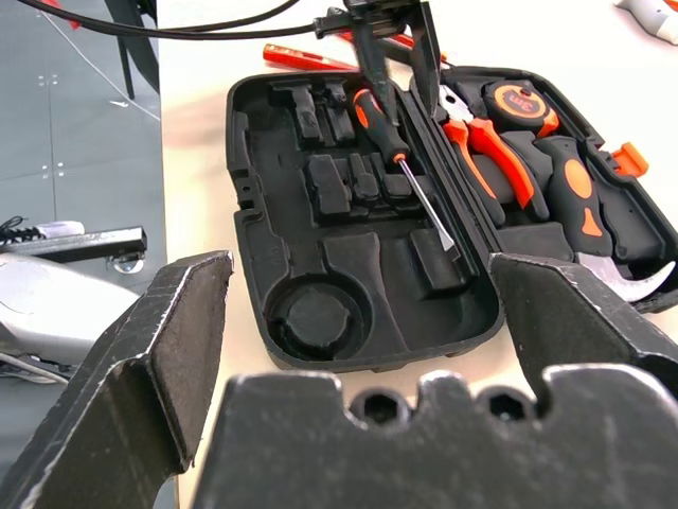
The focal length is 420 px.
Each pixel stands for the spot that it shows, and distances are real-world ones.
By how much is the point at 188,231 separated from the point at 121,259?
847 millimetres

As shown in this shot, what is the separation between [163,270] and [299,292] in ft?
0.532

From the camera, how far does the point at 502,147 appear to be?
0.310 metres

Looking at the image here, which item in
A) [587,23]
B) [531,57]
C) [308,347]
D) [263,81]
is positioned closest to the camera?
[308,347]

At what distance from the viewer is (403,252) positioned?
267mm

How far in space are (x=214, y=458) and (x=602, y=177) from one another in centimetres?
35.4

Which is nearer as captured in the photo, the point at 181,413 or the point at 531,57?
the point at 181,413

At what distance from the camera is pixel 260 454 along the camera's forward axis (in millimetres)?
43

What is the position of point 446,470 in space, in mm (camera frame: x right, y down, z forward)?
(11, 21, 41)

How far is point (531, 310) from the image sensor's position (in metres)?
0.084

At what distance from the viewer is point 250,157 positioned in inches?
11.82

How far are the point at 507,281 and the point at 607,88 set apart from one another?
1.509 feet

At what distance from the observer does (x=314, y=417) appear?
4.7 cm

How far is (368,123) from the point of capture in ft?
1.055

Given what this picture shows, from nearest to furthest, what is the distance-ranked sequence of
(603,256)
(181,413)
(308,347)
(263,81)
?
(181,413)
(308,347)
(603,256)
(263,81)

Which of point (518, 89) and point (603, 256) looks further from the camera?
point (518, 89)

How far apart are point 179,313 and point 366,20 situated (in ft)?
0.990

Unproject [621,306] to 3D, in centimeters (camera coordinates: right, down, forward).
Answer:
(4.5, 0.8, 6.5)

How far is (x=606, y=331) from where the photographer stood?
6.2 centimetres

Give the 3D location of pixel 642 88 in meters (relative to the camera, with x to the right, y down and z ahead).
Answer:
(0.329, -0.177, 0.444)

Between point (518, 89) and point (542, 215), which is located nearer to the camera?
point (542, 215)

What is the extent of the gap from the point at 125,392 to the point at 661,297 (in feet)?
0.977

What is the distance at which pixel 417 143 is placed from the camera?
30.8cm
